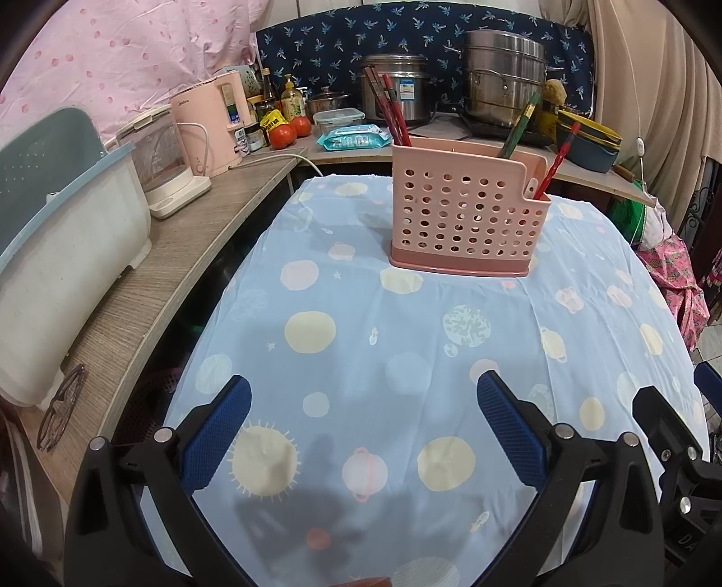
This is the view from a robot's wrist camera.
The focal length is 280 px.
[INFO] sensor-to-spot at (199,89) distance (centimeters): 41.1
[INFO] distance from camera to the spot at (591,281) (centimeters): 29.4
[INFO] range delta the spot at (393,377) minus the spot at (347,531) (centimeters): 9.0
[INFO] farther target (the spot at (418,243), the spot at (181,180)): spot at (181,180)
[INFO] the spot at (152,302) depth (from camera) (centimeters): 26.5
